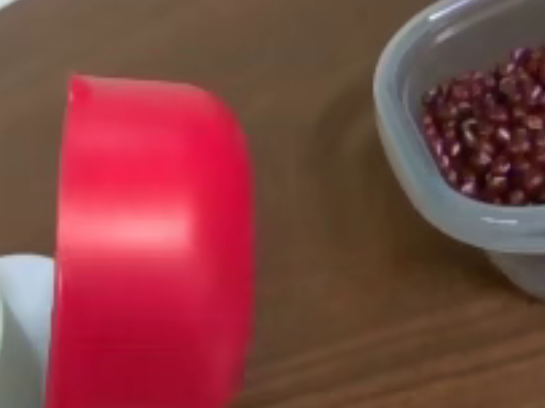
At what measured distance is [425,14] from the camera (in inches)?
13.56

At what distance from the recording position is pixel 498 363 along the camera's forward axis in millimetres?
337

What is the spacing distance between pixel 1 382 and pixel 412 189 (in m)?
0.16

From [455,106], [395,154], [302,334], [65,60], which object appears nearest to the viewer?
[395,154]

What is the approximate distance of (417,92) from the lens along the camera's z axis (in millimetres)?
346

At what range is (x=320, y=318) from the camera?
373 millimetres

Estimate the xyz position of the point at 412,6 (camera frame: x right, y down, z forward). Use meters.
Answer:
(0.068, -0.100, 0.469)

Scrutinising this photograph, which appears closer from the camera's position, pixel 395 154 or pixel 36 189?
pixel 395 154

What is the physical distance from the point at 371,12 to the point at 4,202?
232 millimetres

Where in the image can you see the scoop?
[149,253]

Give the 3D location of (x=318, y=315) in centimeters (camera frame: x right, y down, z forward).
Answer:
(1.7, 4.6, 37.5)

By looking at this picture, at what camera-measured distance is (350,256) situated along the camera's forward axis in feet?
1.27

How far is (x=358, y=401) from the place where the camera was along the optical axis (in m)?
0.34

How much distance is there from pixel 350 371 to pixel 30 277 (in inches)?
5.76

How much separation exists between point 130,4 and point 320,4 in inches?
5.72

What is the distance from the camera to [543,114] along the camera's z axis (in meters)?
0.33

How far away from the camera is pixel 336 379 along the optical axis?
1.160 feet

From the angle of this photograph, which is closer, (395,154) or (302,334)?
(395,154)
